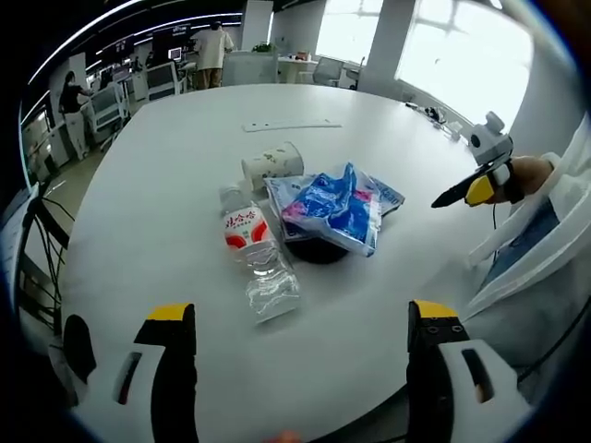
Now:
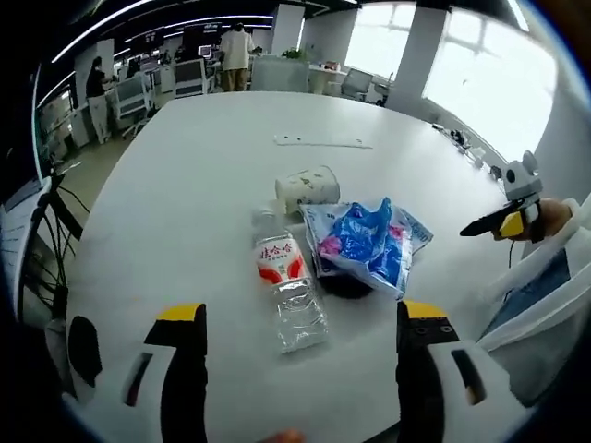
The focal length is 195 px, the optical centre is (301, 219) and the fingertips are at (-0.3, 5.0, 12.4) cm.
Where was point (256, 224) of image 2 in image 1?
[224, 201]
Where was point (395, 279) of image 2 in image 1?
[363, 236]
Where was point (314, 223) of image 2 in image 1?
[278, 193]
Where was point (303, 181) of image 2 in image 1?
[266, 157]
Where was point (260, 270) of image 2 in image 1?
[227, 240]
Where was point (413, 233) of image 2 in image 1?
[382, 197]
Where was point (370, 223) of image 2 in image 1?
[335, 189]
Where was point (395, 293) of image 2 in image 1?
[363, 248]
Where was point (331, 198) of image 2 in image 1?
[295, 171]
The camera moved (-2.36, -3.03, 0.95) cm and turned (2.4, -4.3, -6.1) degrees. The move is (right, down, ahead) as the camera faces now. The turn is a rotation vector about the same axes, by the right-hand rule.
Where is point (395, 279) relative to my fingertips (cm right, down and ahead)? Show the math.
In image 1: (363, 236)
Lens distortion: too large to triangulate
Depth: about 19.2 cm
Right of the camera: about 10.4 cm
Down from the camera: about 6.6 cm
From the fingertips = (right, down, depth) - fingertips = (10.4, 6.6, 19.2) - (-0.3, 5.0, 12.4) = (10.7, 1.6, 6.8) cm
Is that point where the fingertips would close? no
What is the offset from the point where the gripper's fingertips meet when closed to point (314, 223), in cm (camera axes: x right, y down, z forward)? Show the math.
In image 1: (278, 193)
Lens distortion: small
Without the rotation = (278, 193) rotated by (-2.4, 4.3, 6.1) degrees = (295, 200)
Shift in y = 200 - 223 = -23 px
Pixels from centre = 200 - 219 = -19 px
Depth = (focal length * move down - pixels from centre * move ahead) / shift = (195 * (-3.03) - (-19) * 0.95) / (-23) = (-590.85 - (-18.05)) / (-23) = -572.8 / (-23) = 24.9 cm
Right of the camera = (x - centre x) * depth / focal length = (314 - 301) * 24.9 / 195 = 1.7 cm
Down from the camera = (y - centre y) * depth / focal length = (223 - 219) * 24.9 / 195 = 0.5 cm
From the fingertips = (right, down, depth) - fingertips = (1.7, 0.5, 24.9) - (-0.3, 5.0, 12.4) = (2.0, -4.5, 12.5) cm
Is that point where the fingertips would close? no
